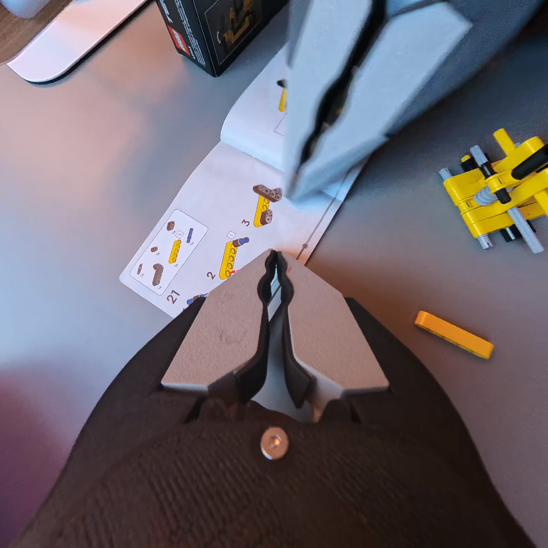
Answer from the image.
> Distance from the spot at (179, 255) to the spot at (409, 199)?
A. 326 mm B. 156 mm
B
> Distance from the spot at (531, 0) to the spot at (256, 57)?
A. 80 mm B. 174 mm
B
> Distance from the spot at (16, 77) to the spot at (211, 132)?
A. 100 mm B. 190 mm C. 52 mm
B
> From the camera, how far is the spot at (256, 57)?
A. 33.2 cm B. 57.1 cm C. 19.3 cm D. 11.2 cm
C
